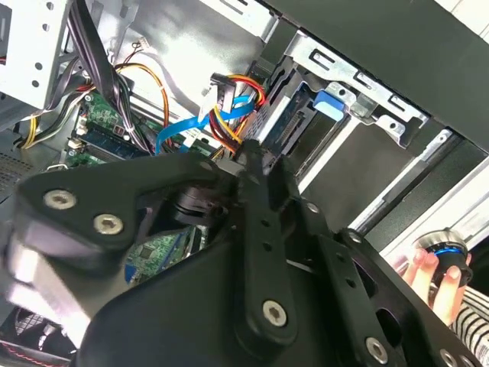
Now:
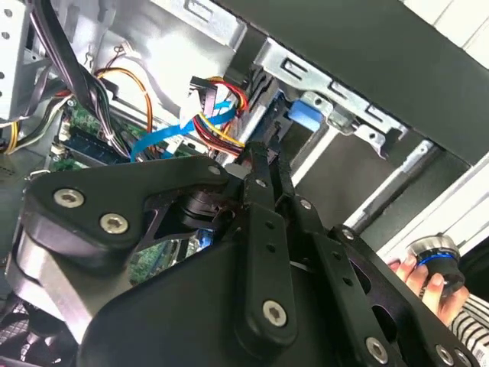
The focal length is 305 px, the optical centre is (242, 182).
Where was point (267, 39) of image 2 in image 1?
[298, 31]
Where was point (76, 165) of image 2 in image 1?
[91, 159]
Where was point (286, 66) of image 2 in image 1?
[314, 57]
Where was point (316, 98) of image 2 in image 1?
[340, 88]
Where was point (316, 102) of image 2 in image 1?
[340, 93]
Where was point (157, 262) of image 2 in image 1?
[169, 256]
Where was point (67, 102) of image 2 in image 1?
[85, 97]
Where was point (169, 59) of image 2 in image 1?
[185, 55]
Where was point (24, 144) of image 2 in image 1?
[41, 138]
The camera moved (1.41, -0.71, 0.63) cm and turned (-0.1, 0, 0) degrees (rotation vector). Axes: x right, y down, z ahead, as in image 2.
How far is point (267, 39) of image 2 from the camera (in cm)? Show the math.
Match in image 1: (298, 31)
Lens distortion: small
Without the rotation = (298, 31) rotated by (0.1, 0, 0) degrees = (298, 30)
Parallax in x = 298 - 267 = 31 px
Pixels from centre = 298 - 242 = 56 px
Depth = (focal length · move right - pixels from centre · move ahead) / parallax = (305 · 1.41 - 56 · 0.63) / 31 = (430.05 - 35.28) / 31 = 394.77 / 31 = 12.7 cm
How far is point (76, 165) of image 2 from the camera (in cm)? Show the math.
Match in image 1: (91, 159)
Lens distortion: small
Without the rotation = (91, 159) rotated by (0.1, 0, 0) degrees = (91, 158)
Parallax in x = 91 - 76 = 15 px
Pixels from centre = 91 - 242 = -151 px
Depth = (focal length · move right - pixels from centre · move ahead) / parallax = (305 · 1.41 - (-151) · 0.63) / 15 = (430.05 - (-95.13)) / 15 = 525.18 / 15 = 35.0 cm
